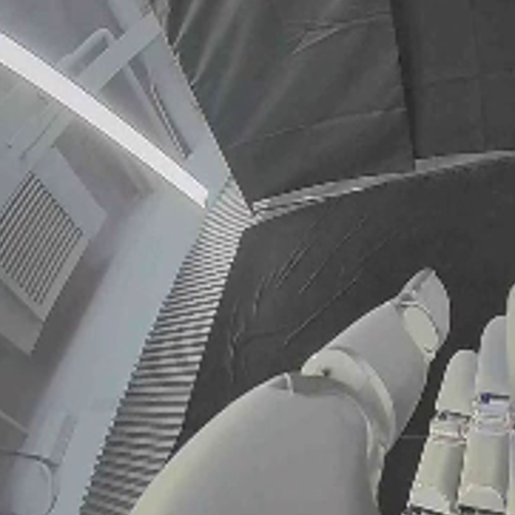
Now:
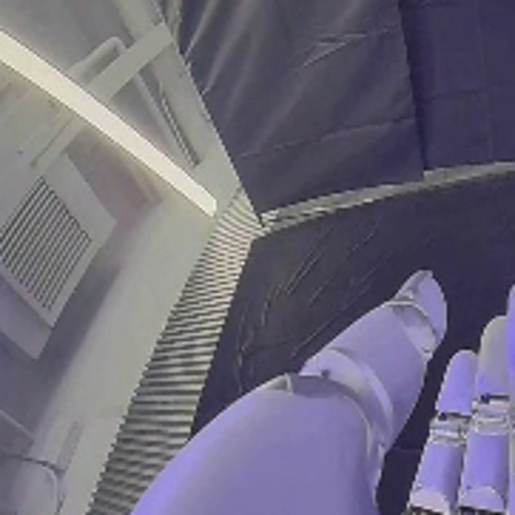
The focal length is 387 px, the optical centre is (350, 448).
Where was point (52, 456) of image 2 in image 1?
[46, 450]
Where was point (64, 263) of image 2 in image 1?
[54, 256]
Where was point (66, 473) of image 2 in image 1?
[60, 467]
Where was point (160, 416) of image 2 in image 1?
[153, 408]
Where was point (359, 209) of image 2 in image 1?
[350, 197]
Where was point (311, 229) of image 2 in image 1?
[302, 217]
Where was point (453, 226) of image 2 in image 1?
[444, 213]
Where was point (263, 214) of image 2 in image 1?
[254, 203]
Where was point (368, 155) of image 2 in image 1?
[358, 143]
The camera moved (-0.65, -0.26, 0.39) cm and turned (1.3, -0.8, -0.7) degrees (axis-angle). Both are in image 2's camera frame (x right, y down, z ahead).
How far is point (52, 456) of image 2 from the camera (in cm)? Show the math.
Same point in image 1: (46, 450)
Lens distortion: too large to triangulate
Estimated depth: about 133.5 cm
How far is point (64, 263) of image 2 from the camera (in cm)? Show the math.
Same point in image 1: (54, 256)
Lens distortion: too large to triangulate
Estimated depth: about 133.8 cm
